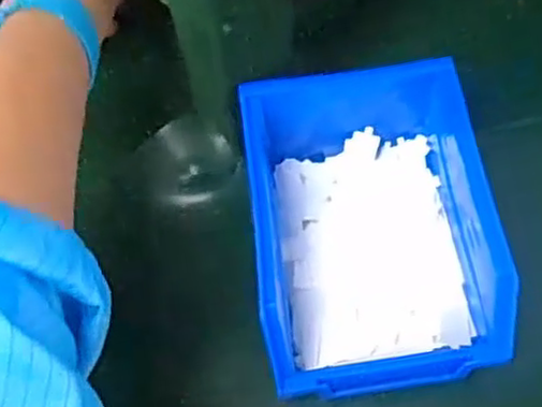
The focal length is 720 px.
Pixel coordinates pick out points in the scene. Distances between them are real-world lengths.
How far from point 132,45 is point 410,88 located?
0.492 ft

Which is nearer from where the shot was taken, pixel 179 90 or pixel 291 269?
pixel 291 269

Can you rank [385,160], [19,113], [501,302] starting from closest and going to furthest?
[19,113], [501,302], [385,160]

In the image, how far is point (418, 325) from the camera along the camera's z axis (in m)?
0.345

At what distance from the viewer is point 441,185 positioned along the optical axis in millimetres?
370

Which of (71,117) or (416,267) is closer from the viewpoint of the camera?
(71,117)

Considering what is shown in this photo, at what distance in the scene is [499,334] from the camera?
0.310 meters

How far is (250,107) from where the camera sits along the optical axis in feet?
1.108

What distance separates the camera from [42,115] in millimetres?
285

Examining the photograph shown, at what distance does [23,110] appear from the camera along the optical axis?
27.7 cm

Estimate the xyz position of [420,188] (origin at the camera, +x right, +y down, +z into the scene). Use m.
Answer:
(0.078, -0.008, 0.372)

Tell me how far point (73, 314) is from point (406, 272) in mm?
172

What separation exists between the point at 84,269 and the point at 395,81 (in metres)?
0.201

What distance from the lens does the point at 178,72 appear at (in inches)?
15.90

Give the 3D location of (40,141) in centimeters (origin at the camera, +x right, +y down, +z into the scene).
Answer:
(-8.8, -2.4, 28.0)

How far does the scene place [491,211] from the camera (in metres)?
0.307

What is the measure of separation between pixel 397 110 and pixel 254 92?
3.36 inches

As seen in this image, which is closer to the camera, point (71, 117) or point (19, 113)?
point (19, 113)

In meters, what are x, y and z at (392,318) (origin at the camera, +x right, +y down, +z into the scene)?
(0.059, 0.056, 0.349)

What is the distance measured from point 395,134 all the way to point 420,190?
3.6 cm

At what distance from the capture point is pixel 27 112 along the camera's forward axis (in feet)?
0.915

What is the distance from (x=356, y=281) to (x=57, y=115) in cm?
16.1

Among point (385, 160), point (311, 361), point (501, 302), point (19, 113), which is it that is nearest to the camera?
point (19, 113)
